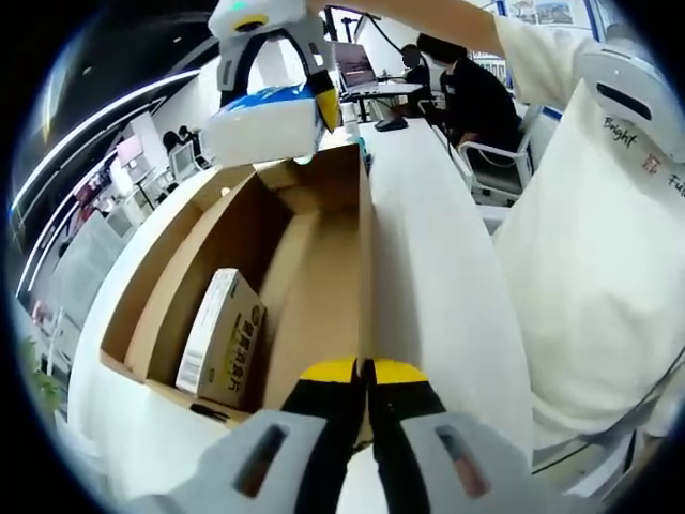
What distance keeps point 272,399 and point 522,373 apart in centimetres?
21.6

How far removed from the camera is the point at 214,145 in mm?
145

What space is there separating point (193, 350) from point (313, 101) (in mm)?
208

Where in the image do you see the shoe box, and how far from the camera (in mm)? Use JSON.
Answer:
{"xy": [321, 268], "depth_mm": 250}

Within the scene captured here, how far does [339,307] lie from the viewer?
0.211 metres

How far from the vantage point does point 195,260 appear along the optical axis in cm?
16.4

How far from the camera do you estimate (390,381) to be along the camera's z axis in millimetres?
79

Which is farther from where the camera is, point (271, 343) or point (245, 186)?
point (245, 186)

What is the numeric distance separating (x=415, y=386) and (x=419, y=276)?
0.516ft

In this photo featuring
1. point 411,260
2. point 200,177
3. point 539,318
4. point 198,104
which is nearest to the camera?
point 539,318

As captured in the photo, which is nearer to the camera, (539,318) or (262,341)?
(539,318)

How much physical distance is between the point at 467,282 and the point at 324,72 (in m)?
0.246

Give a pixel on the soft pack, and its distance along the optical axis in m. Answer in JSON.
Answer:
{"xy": [262, 123], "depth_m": 0.139}

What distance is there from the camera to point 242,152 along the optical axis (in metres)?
0.154

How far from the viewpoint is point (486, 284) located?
20.0 cm

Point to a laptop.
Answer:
(355, 64)

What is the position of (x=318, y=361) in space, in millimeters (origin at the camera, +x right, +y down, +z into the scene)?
(-35, 87, 178)

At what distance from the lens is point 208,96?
2950mm

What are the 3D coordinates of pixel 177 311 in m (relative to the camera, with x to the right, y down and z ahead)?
(-0.148, 0.041, 0.135)

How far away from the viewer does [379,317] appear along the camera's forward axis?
0.666ft

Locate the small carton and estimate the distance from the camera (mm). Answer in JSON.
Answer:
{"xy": [223, 337], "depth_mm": 150}
